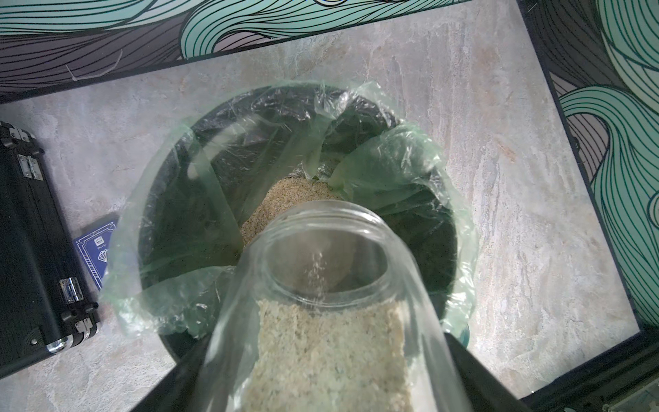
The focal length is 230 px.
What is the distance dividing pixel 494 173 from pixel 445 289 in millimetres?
396

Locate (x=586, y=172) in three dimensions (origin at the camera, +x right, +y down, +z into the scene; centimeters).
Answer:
(53.9, -7.3, 47.6)

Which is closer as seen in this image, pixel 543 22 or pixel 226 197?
pixel 226 197

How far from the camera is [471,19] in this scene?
1.535 ft

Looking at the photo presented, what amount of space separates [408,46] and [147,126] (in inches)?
19.07

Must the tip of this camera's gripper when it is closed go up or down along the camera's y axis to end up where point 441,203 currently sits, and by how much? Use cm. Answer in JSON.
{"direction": "up", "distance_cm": 5.5}

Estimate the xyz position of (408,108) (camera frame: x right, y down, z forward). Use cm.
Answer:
(15.5, -17.9, 43.2)

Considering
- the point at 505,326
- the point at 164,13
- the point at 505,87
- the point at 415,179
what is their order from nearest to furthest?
the point at 415,179
the point at 164,13
the point at 505,326
the point at 505,87

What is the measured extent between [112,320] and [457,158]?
0.622 m

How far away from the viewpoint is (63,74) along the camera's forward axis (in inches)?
14.48

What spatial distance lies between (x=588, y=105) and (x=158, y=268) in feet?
2.563

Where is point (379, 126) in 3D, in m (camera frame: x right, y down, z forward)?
(0.039, -0.057, 0.166)

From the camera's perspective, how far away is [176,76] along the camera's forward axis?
1.270ft

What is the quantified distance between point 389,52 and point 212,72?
0.324 meters

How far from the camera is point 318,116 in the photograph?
0.526 feet

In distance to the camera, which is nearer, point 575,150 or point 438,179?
point 438,179

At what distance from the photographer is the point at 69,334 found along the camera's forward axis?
0.942 feet

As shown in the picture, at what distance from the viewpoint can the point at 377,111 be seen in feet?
0.521

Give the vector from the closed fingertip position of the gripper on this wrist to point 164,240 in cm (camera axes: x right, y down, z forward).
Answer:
(-9.8, -3.3, 4.6)

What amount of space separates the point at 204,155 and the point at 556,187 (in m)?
0.621

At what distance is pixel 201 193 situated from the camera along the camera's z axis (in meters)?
0.168

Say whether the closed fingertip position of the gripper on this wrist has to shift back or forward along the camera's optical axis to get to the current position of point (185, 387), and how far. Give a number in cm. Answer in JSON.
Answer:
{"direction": "back", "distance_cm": 2.7}

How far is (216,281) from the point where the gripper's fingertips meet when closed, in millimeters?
94

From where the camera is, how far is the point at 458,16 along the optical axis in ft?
1.525

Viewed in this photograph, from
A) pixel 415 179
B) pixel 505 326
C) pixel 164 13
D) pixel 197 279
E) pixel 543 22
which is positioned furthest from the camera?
pixel 543 22

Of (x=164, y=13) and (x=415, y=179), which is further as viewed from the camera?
(x=164, y=13)

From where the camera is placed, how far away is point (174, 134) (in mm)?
139
